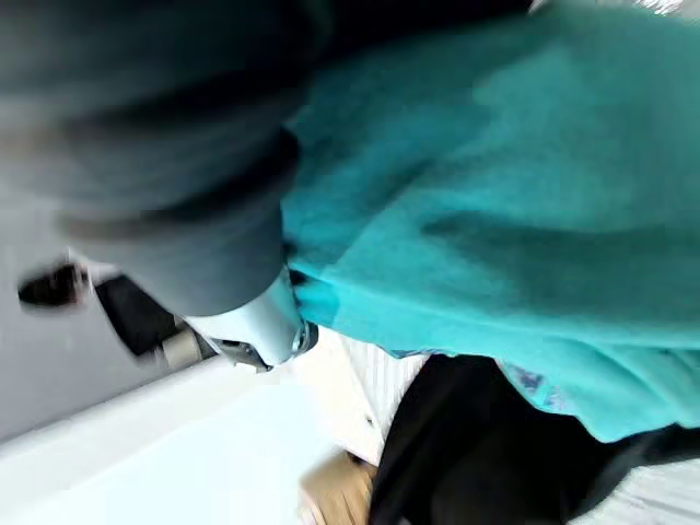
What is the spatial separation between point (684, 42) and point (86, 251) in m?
0.219

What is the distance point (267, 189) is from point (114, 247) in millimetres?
41

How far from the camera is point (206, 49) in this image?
0.059 m

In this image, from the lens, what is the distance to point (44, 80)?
5.2cm

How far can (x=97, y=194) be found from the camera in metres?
0.071

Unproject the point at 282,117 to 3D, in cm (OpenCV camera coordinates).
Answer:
(-1.4, -3.8, 7.9)

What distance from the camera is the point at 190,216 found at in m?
0.080

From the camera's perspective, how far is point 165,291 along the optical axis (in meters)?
0.105

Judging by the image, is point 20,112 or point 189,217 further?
point 189,217

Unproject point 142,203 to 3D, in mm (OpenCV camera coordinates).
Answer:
(-45, -16, 75)

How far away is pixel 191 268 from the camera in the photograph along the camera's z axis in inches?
3.77

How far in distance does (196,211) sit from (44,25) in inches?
1.58

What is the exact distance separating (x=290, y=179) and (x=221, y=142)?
2.4cm

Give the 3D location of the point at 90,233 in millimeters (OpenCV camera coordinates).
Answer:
(-63, -10, 83)

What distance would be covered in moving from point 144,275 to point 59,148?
0.042m

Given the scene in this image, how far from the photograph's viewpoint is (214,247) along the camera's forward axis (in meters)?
0.090

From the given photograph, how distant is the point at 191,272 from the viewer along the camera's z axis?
0.098m

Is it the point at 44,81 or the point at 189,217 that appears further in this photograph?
the point at 189,217

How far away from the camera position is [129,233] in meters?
0.081

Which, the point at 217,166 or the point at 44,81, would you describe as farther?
the point at 217,166

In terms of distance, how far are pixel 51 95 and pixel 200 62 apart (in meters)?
0.025
